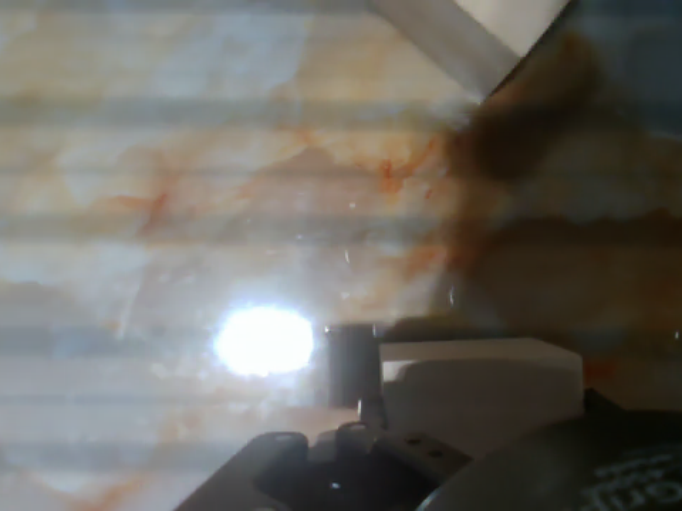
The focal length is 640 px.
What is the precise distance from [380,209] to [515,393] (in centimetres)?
10.4

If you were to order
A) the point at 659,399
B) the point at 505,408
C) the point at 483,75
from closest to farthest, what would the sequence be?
1. the point at 505,408
2. the point at 483,75
3. the point at 659,399

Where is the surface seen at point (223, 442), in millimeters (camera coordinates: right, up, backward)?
(-46, -74, -255)

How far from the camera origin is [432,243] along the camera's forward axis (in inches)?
9.99

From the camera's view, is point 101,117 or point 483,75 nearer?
point 483,75

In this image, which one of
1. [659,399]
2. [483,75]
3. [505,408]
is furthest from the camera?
[659,399]

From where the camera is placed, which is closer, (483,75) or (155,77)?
(483,75)

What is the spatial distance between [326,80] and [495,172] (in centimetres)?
7.6

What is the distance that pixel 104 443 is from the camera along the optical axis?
257 millimetres

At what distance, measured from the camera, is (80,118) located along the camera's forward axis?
0.257m

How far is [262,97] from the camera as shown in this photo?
25.5 centimetres

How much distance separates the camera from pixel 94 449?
257 mm

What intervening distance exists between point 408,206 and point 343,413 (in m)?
0.086

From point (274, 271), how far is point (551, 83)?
0.437 ft

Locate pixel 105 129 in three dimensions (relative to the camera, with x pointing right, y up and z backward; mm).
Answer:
(-92, 49, -257)

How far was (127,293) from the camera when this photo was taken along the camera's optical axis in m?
0.257

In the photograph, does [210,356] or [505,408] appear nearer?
[505,408]

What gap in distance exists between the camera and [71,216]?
10.13 inches

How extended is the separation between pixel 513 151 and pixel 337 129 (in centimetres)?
7.1

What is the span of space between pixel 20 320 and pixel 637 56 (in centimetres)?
26.4

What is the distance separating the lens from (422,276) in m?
0.254

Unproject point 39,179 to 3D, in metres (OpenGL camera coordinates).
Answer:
(-0.118, 0.030, -0.258)

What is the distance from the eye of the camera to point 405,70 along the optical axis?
25.4 cm
